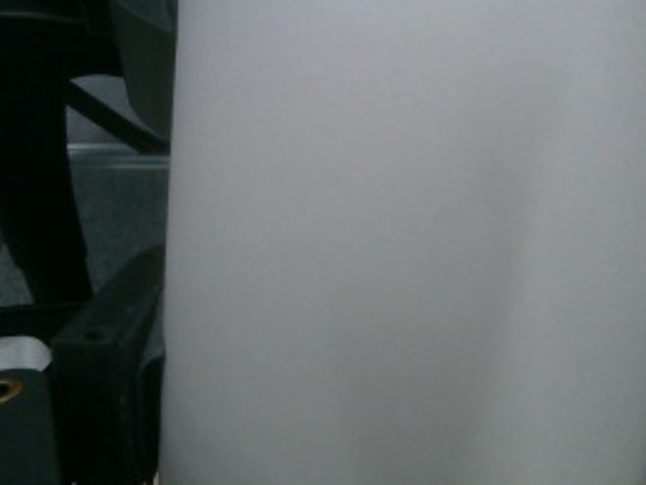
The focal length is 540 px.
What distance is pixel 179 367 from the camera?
6.8 cm

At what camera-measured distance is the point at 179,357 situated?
6.8 cm

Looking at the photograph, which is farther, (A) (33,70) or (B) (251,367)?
(A) (33,70)

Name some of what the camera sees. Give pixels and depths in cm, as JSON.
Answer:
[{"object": "cup wall", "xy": [419, 236], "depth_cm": 5.7}]

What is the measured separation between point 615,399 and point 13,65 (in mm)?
376

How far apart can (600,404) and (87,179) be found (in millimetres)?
1298

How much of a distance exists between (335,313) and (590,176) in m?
0.032

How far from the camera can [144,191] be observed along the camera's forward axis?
117.9cm

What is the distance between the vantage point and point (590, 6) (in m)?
0.056

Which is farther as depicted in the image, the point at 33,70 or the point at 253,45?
the point at 33,70

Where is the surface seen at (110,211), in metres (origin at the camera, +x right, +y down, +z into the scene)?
(-0.451, -0.066, 1.145)

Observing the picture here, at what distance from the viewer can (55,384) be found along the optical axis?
6.6 cm

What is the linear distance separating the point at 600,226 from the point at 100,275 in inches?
42.14

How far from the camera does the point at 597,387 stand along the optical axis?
6.1 centimetres

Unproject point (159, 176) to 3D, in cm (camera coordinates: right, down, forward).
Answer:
(-36.6, -14.7, 121.1)

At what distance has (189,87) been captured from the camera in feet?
0.217

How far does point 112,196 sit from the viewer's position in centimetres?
117.6
